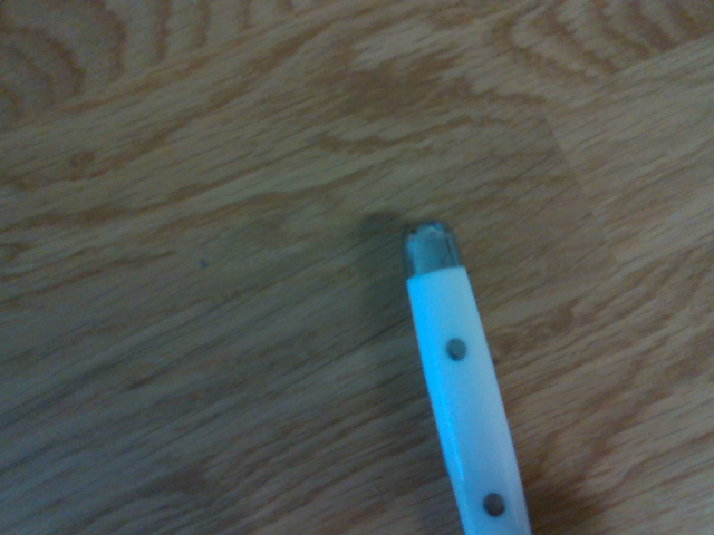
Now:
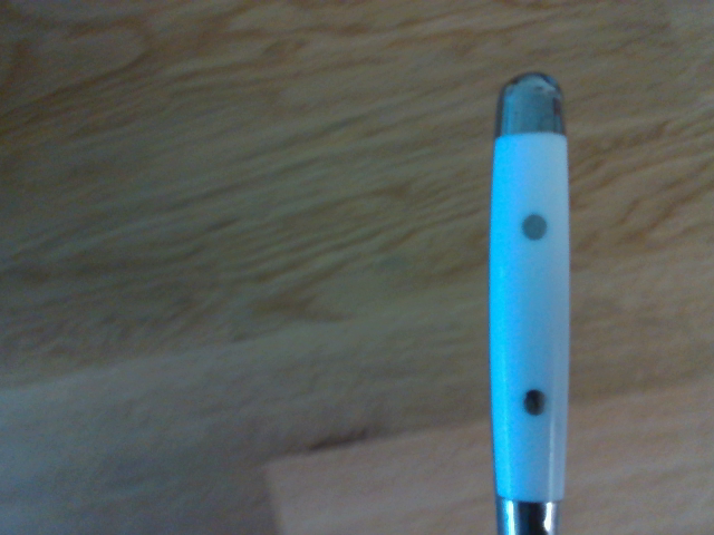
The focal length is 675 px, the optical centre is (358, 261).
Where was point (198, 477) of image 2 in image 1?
out of view
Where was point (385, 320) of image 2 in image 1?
out of view
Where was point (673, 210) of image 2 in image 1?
[609, 437]
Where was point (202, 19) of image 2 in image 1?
out of view
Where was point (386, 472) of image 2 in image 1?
out of view
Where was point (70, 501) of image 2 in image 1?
out of view
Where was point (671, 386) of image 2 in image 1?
out of view
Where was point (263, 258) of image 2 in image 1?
out of view
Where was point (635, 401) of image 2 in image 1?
out of view
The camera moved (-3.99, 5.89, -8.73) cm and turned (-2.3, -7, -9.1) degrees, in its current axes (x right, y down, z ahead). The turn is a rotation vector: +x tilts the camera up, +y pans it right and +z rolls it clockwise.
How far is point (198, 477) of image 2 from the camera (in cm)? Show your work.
Match in image 1: out of view, so can't triangulate
Depth by eye ≈ 23.3 cm
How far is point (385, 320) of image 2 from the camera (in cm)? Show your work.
Match in image 1: out of view, so can't triangulate
Depth by eye ≈ 23.3 cm
